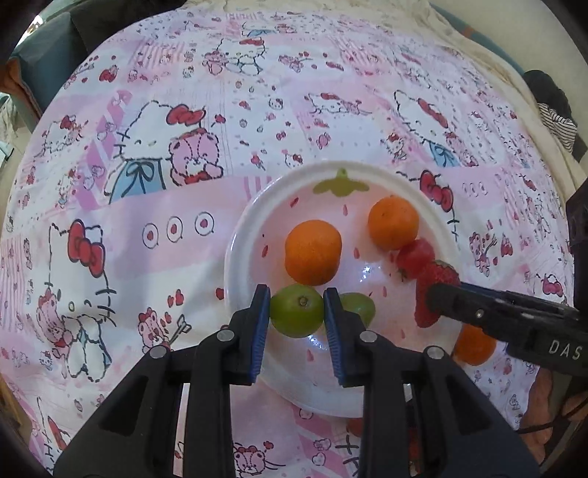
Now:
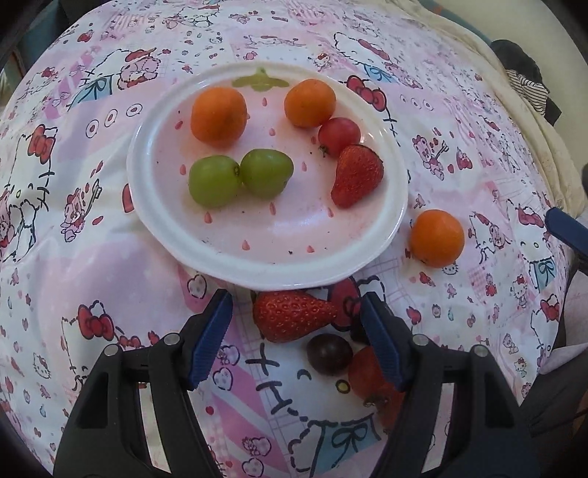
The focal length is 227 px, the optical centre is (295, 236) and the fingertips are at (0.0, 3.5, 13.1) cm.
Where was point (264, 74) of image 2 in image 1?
[344, 176]
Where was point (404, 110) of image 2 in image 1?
[466, 206]
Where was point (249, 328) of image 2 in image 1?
[338, 427]
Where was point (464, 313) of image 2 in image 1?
[485, 392]
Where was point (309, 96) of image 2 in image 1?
[399, 228]
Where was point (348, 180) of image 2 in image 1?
[425, 307]
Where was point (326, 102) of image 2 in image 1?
[412, 230]
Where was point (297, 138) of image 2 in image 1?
[378, 258]
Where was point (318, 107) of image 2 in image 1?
[405, 237]
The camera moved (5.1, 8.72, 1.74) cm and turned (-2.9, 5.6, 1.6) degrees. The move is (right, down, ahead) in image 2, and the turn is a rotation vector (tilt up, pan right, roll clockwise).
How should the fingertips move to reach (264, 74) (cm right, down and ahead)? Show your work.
In image 1: (344, 176)
Lens distortion: too large to triangulate
Depth by eye ≈ 16.7 cm
Right of the camera ≈ -2.9 cm
Down from the camera ≈ -14.7 cm
Offset = (right, down, depth) - fingertips = (-2.9, -14.7, 16.7) - (0.0, 3.5, 13.1) = (-2.9, -18.2, 3.6) cm
Between the fingers? no
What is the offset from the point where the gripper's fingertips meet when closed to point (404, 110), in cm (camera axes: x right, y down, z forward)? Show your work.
In image 1: (466, 206)
Lens distortion: too large to triangulate
Depth by eye ≈ 20.0 cm
Right of the camera ≈ 12.0 cm
Down from the camera ≈ -13.7 cm
Offset = (right, down, depth) - fingertips = (12.0, -13.7, 20.0) - (0.0, 3.5, 13.1) = (12.0, -17.2, 6.9) cm
Between the fingers? no
